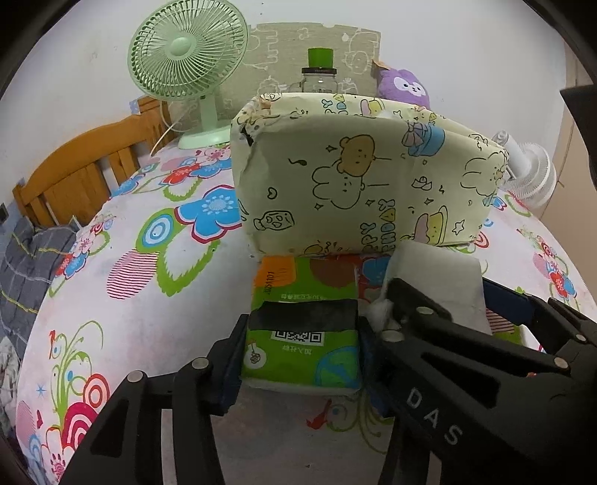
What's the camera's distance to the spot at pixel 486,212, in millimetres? 141
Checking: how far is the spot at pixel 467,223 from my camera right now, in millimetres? 148
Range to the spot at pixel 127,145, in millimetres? 440
